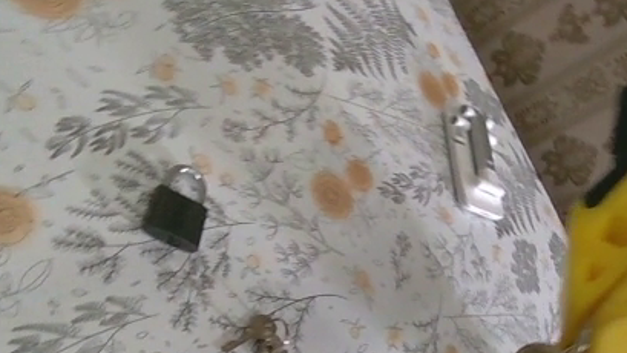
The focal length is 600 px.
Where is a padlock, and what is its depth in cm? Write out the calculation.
Location: (173, 221)
Endpoints: (150, 196), (205, 215)
Size in pixels = sqrt((205 - 150)**2 + (215 - 196)**2) = 58 px
True size ~ 3.1 cm
Distance = focal length * true size / size in pixels = 600 * 3.1 / 58 = 32.1 cm
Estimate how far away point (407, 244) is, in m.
0.487
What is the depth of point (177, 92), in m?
0.371
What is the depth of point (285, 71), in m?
0.451
